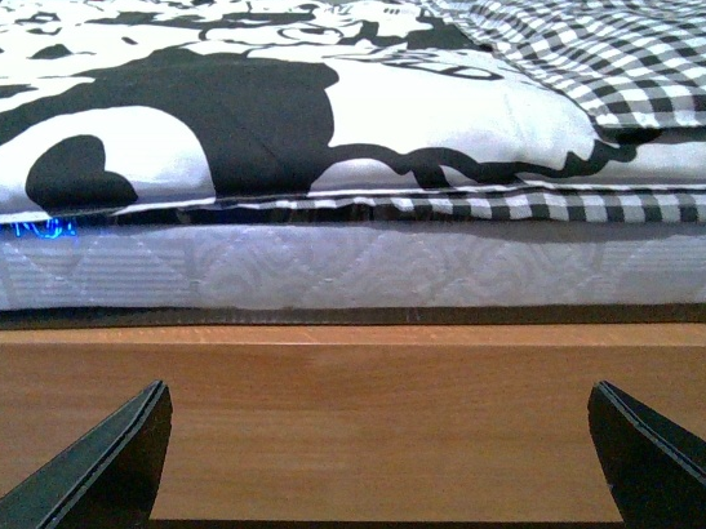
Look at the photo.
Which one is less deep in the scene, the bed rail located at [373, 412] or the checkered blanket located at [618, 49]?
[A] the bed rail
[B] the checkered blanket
A
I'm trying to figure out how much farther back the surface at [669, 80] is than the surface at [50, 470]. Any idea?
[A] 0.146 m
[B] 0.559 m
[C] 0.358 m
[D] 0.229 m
D
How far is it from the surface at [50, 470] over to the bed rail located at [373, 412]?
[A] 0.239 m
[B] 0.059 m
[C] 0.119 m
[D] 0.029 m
A
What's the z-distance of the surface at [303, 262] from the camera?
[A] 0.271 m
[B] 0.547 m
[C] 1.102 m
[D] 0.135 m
A
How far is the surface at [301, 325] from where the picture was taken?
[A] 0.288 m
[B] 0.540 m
A
